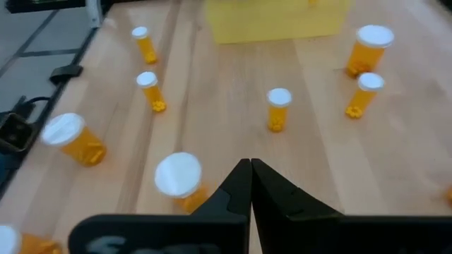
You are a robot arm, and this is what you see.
Making a two-panel strip of the small amber medicine bottle at <371, 82> and the white cap at <178, 171> arranged as they are in the photo, which panel goes on the left, the white cap at <178, 171> or the small amber medicine bottle at <371, 82>?
Answer: The white cap.
Reading the picture like a line of English text, which of the white cap at <178, 171> or the small amber medicine bottle at <371, 82> would you reach last?
Answer: The small amber medicine bottle.
